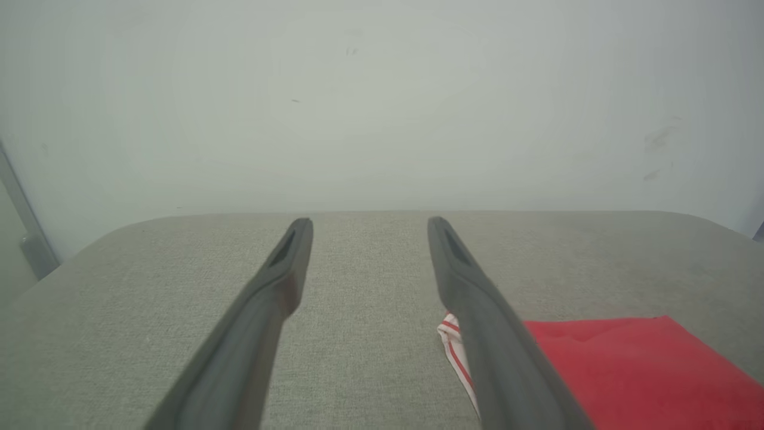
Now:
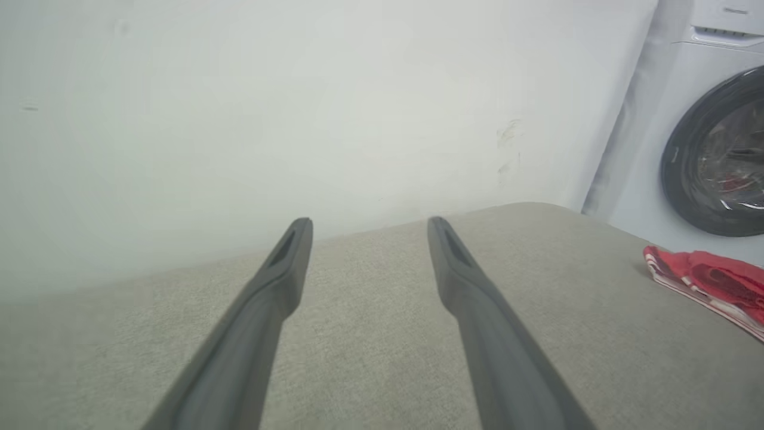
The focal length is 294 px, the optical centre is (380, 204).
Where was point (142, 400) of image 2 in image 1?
[376, 262]
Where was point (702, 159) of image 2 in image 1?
out of view
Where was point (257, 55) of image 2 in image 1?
[437, 66]
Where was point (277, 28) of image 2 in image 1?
[455, 46]
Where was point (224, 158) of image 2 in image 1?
[401, 140]
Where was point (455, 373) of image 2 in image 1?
[567, 297]
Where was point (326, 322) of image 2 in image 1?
[475, 251]
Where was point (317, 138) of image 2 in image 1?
[470, 131]
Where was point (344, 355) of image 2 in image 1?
[488, 269]
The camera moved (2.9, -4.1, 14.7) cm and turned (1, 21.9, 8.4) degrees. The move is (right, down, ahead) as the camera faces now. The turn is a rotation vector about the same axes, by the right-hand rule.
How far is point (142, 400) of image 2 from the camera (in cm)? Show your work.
Same point in image 1: (376, 262)
Lens distortion: too large to triangulate
Depth ≈ 17.8 cm
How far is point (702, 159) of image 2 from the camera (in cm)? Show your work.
Same point in image 1: out of view, so can't triangulate
Depth ≈ 80.6 cm
